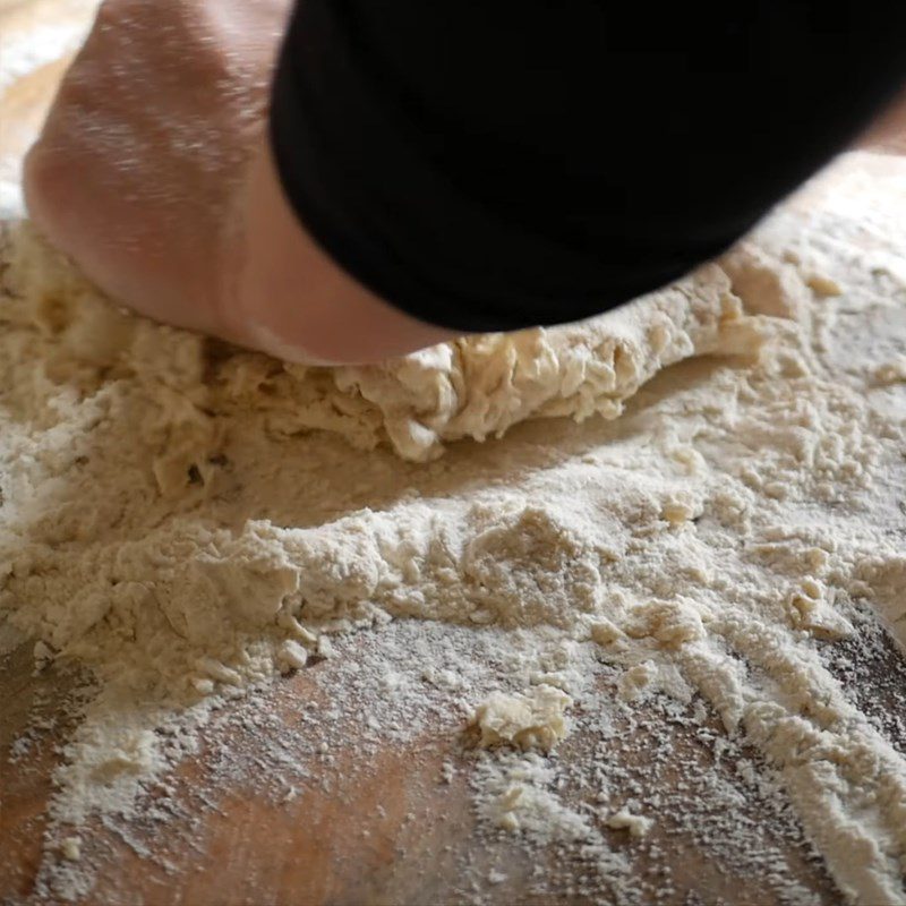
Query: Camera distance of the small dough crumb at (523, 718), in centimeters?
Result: 37.2 centimeters
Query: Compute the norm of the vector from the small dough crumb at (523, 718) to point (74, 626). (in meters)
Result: 0.116 meters
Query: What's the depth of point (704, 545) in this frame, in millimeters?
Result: 416 millimeters
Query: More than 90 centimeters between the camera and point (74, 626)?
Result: Nope
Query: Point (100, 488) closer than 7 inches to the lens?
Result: Nope
